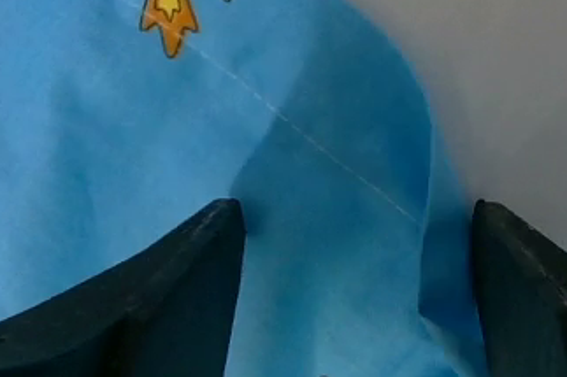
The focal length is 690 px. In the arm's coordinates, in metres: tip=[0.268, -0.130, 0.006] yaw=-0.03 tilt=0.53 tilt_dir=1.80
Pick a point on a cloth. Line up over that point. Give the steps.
Cloth: pixel (88, 55)
Spot straight below the gripper: (354, 215)
Gap right in the picture ≈ -0.056 m
Gap up in the picture ≈ 0.034 m
Picture right, in the arm's axes = (cos(yaw), sin(yaw)) = (cos(-0.03), sin(-0.03)) = (1.000, -0.030)
Picture up, in the arm's axes = (-sin(yaw), cos(yaw)) = (0.030, 1.000)
Move = gap right × picture right + gap up × picture up = -0.056 × (1.000, -0.030) + 0.034 × (0.030, 1.000) = (-0.055, 0.036) m
Goal = tip + move = (0.268, -0.130) + (-0.055, 0.036) = (0.213, -0.094) m
Length of the move = √((-0.055)² + 0.036²) = 0.066 m
Already lined up (within 0.02 m)? 0.066 ≥ 0.02, so no
